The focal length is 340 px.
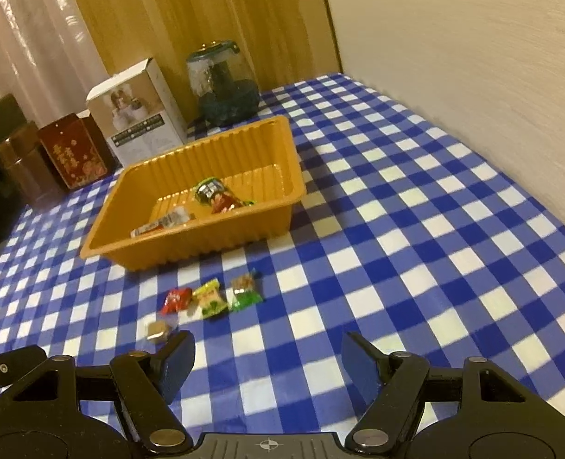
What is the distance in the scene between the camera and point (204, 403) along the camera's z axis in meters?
0.257

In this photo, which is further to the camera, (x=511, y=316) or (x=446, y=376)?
(x=511, y=316)

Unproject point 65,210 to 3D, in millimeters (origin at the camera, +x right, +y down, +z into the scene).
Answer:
(-447, -48, 617)

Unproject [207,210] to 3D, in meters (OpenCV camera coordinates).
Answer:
(-0.102, -0.027, 0.468)

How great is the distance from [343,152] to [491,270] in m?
0.279

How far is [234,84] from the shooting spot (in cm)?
62.6

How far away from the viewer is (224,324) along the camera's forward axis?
1.038 feet

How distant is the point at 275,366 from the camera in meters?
0.270

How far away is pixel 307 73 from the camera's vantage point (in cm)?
76.3

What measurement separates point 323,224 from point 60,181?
0.610 m

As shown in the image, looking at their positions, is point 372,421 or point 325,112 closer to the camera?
point 372,421

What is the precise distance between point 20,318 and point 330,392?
1.496ft

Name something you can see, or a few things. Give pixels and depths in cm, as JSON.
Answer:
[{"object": "bench", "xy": [408, 258], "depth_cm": 31.9}, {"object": "snacks", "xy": [211, 299], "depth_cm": 33.0}]

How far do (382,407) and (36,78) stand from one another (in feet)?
5.831

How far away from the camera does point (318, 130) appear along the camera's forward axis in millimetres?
565

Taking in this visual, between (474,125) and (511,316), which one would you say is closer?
(511,316)

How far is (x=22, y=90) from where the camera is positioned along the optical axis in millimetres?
1209

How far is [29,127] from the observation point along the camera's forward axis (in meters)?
0.570
